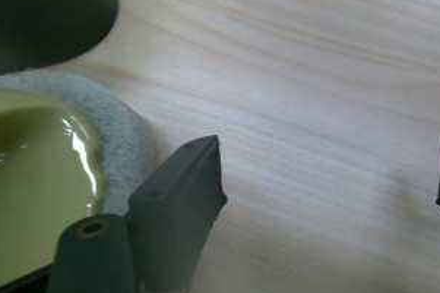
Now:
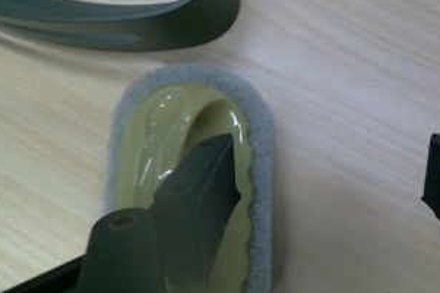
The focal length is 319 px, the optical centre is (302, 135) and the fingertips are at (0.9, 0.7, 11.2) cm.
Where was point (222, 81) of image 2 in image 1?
[68, 89]
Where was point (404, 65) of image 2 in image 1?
[322, 56]
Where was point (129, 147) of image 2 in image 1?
out of view
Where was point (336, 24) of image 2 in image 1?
[237, 20]
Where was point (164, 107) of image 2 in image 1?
out of view
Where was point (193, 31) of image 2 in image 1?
[49, 46]
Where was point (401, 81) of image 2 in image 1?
[321, 75]
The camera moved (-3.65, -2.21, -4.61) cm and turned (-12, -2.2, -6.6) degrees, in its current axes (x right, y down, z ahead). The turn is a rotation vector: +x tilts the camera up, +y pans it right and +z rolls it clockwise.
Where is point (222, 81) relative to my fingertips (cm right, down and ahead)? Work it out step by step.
Same point in image 1: (68, 89)
Lens distortion: small
Corrected for the turn = (68, 89) rotated by (12, 2.2, 6.6) degrees = (83, -8)
Parallax in x = 83 - 222 = -139 px
Pixels from centre = 83 - 302 = -219 px
Depth = (focal length · move right - pixels from centre · move ahead) / parallax = (319 · (-3.65) - (-219) · (-4.61)) / (-139) = (-1164.35 - 1009.59) / (-139) = -2173.94 / (-139) = 15.6 cm
Right of the camera = (x - centre x) · depth / focal length = (222 - 302) · 15.6 / 319 = -3.9 cm
Down from the camera = (y - centre y) · depth / focal length = (81 - 135) · 15.6 / 319 = -2.6 cm
Offset = (right, down, depth) - fingertips = (-3.9, -2.6, 15.6) - (0.9, 0.7, 11.2) = (-4.8, -3.3, 4.4) cm
If I closed now, would that point be between the fingertips? no
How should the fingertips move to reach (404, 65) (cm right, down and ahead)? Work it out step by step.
Same point in image 1: (322, 56)
Lens distortion: small
Corrected for the turn = (322, 56) rotated by (12, 2.2, 6.6) degrees = (350, -16)
Parallax in y = -16 - 65 = -81 px
Pixels from centre = -16 - 135 = -151 px
Depth = (focal length · move down - pixels from centre · move ahead) / parallax = (319 · (-2.21) - (-151) · (-4.61)) / (-81) = (-704.99 - 696.11) / (-81) = -1401.1 / (-81) = 17.3 cm
Right of the camera = (x - centre x) · depth / focal length = (404 - 302) · 17.3 / 319 = 5.5 cm
Down from the camera = (y - centre y) · depth / focal length = (65 - 135) · 17.3 / 319 = -3.8 cm
Offset = (right, down, depth) - fingertips = (5.5, -3.8, 17.3) - (0.9, 0.7, 11.2) = (4.6, -4.5, 6.1) cm
If I closed now, would that point be between the fingertips? no
